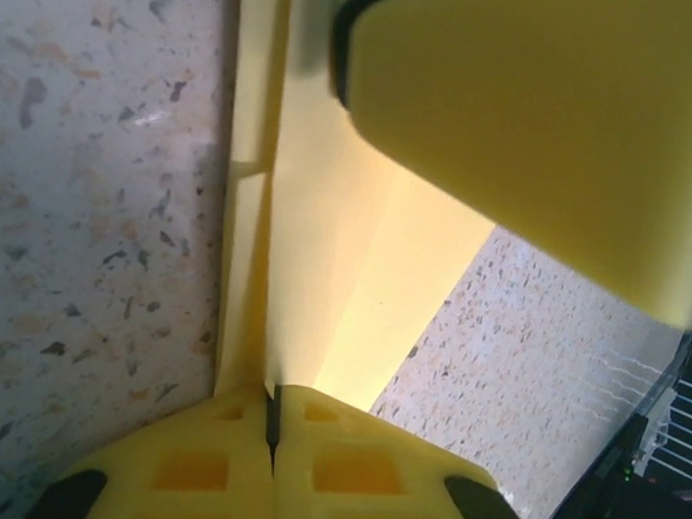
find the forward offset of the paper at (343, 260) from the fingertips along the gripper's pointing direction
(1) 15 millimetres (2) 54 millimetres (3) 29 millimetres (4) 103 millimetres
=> 1
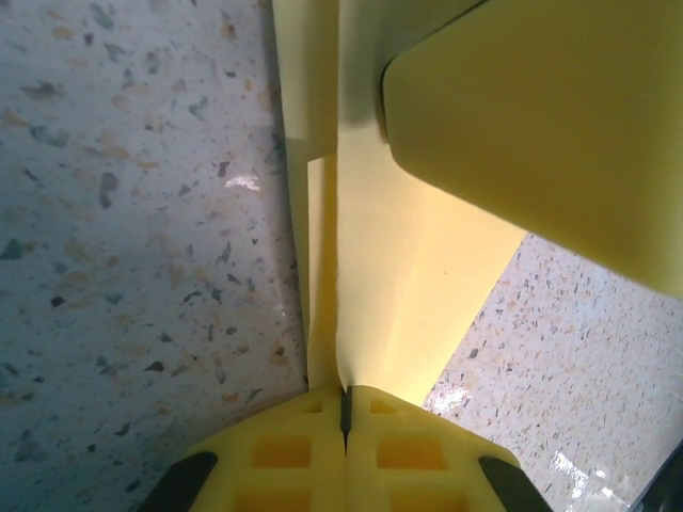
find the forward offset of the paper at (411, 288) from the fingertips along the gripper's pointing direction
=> 17 millimetres
